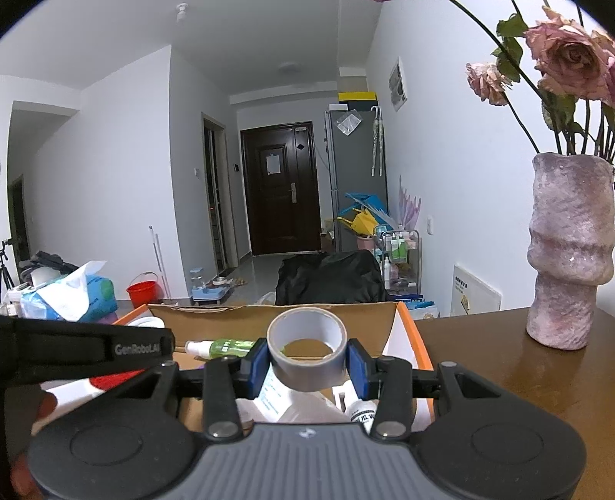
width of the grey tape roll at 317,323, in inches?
approx. 1.3 inches
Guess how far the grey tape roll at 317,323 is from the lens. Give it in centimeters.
approx. 15.1 centimeters
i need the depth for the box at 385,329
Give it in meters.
approx. 0.305 meters
